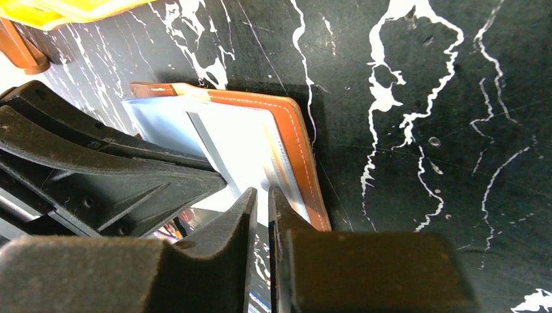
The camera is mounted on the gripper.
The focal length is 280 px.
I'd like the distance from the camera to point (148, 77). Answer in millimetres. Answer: 207
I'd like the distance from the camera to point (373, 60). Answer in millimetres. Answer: 85
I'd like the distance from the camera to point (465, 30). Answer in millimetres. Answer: 65
